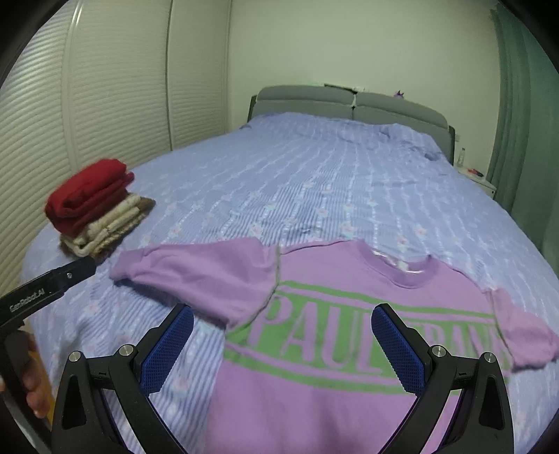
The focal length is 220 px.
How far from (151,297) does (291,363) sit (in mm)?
208

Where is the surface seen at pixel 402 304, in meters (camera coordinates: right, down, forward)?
(0.158, 0.085, 0.244)

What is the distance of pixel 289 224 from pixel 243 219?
0.084 meters

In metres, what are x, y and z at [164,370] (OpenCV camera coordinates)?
(-0.049, 0.055, 0.068)

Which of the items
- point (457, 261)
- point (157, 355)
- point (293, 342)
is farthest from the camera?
point (457, 261)

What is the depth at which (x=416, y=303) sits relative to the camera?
244 mm

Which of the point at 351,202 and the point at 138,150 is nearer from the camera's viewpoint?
the point at 351,202

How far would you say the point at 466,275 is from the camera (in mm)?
264

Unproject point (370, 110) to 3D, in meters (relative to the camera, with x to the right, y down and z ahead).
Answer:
(0.717, -1.061, 1.428)

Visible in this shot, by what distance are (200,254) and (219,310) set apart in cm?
11.4

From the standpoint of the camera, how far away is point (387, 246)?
1.081 feet

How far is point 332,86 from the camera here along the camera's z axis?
1557 millimetres

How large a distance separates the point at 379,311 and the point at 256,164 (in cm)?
62.1

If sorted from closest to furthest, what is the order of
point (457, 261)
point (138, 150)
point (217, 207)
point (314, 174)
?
1. point (457, 261)
2. point (217, 207)
3. point (314, 174)
4. point (138, 150)

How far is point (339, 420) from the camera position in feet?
0.473

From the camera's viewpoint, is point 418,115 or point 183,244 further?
point 418,115

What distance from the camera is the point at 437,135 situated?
1.278 metres

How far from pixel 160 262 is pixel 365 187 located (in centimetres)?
47.9

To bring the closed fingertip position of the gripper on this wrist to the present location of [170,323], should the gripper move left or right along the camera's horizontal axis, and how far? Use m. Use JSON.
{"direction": "left", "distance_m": 0.051}

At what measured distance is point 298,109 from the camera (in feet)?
5.190

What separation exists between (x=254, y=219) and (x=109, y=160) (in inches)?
13.80

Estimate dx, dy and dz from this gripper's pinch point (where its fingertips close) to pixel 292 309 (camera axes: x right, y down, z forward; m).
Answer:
(0.011, 0.043, 0.106)

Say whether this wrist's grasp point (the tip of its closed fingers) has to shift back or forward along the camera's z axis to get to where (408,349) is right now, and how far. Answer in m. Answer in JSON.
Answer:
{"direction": "back", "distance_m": 0.063}

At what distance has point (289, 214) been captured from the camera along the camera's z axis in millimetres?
395

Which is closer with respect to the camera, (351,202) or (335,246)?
(335,246)

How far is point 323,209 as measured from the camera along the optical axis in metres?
0.410

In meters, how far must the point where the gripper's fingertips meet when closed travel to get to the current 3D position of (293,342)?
0.105
